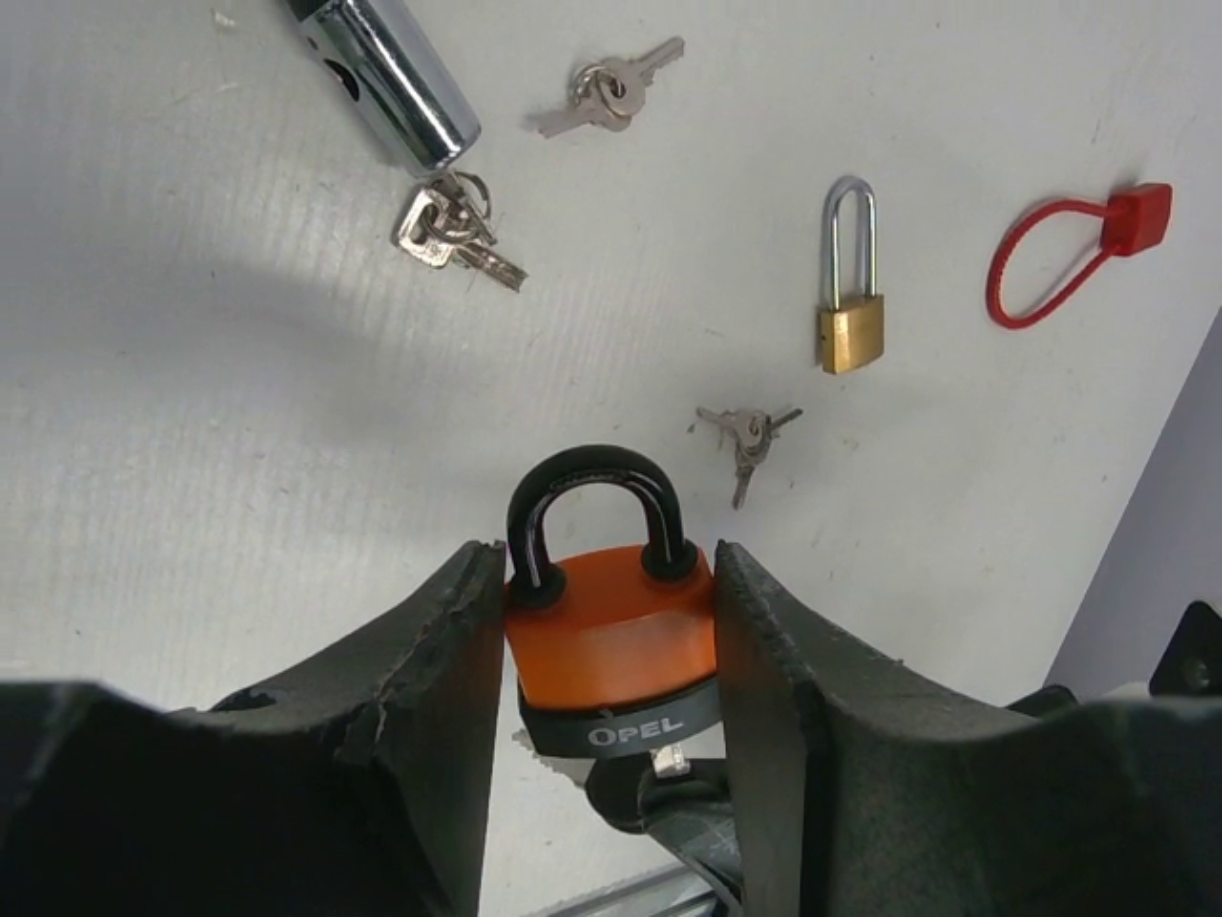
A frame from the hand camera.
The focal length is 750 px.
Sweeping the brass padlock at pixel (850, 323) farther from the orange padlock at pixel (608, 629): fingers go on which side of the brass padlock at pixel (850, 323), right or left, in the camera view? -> left
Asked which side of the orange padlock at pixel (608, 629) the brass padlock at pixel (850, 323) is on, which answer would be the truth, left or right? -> right
